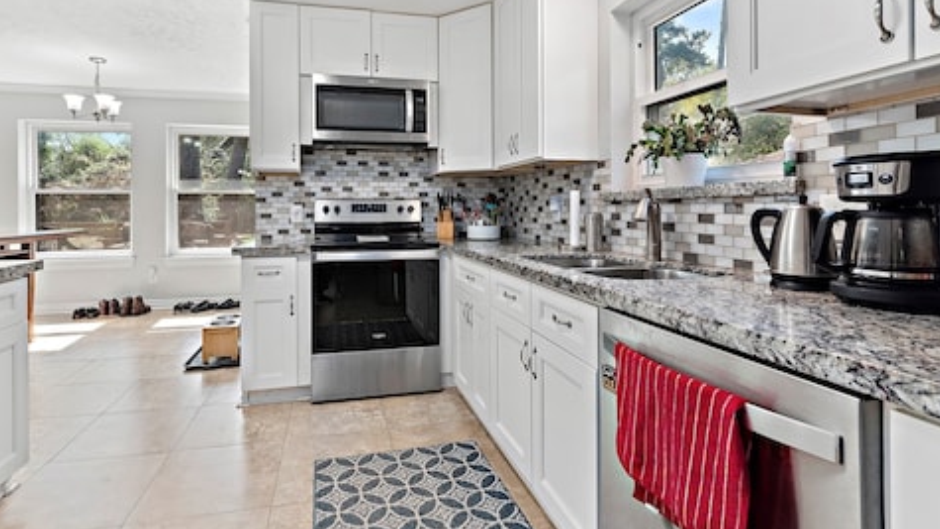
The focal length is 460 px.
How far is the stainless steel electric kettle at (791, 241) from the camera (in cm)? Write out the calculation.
Edges: (792, 203), (792, 289)
Actual size ≈ 22.2 cm
Size in pixels = 289 − 203 = 86 px
Distance from the camera = focal length × actual size ÷ size in pixels = 460 × 22.2 ÷ 86 = 118.7 cm
